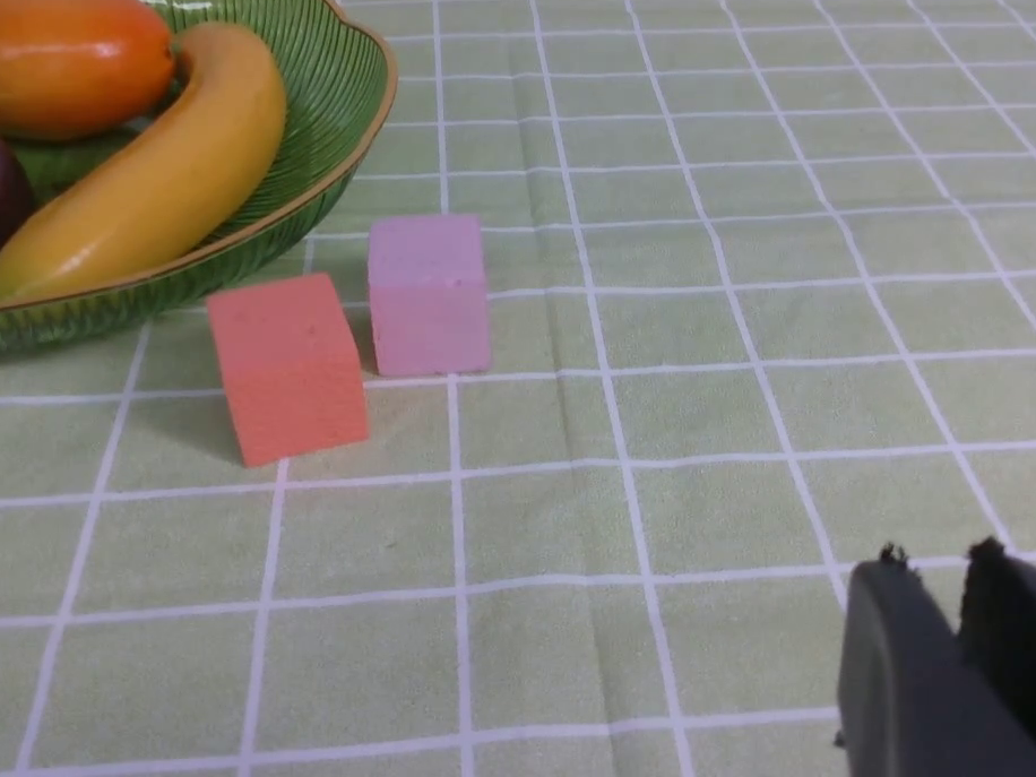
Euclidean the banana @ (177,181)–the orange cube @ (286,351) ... 102 millimetres
